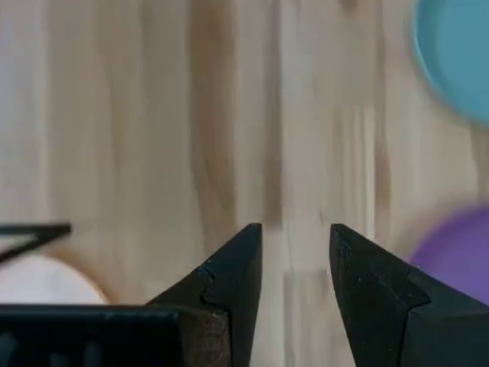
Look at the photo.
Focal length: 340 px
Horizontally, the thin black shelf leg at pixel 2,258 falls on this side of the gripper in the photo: left
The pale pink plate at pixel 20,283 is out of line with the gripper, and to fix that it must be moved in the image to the right.
